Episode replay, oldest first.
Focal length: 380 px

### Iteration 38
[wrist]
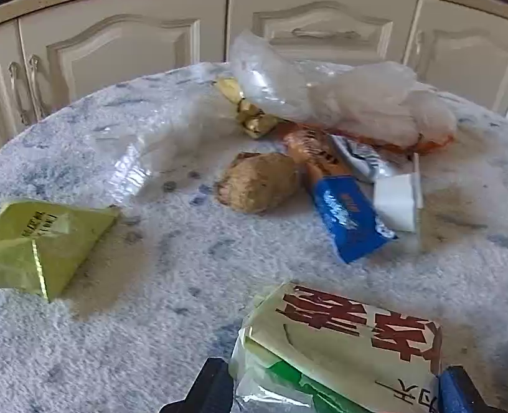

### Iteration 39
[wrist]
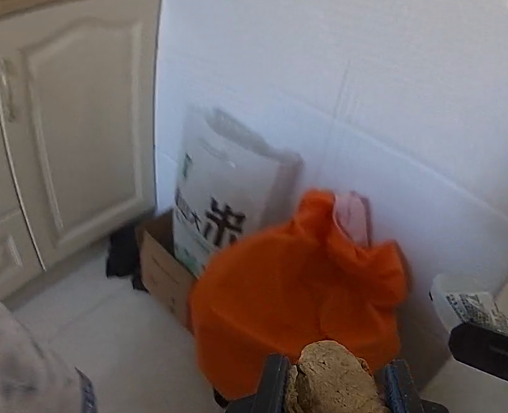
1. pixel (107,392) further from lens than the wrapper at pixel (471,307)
yep
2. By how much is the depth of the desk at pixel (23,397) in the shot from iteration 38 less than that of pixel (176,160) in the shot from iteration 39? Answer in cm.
90.2 cm
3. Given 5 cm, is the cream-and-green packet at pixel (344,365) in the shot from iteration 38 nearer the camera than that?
nope
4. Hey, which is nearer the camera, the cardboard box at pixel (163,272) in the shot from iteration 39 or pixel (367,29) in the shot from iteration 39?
pixel (367,29) in the shot from iteration 39
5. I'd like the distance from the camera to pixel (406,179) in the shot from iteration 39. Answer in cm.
58.8 cm
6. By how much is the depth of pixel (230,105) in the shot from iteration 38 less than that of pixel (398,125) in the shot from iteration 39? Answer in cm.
26.2 cm
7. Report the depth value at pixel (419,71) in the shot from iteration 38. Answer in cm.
90.4 cm
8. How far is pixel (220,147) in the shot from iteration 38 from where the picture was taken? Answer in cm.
28.9 cm
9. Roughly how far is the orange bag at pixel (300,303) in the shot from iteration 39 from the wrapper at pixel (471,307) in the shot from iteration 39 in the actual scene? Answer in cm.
49.2 cm
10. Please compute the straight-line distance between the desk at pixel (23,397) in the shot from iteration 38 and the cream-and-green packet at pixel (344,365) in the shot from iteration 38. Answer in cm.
14.8 cm
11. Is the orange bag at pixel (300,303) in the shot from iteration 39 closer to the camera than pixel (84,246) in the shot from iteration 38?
nope
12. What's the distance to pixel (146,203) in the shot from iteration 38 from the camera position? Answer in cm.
24.3 cm
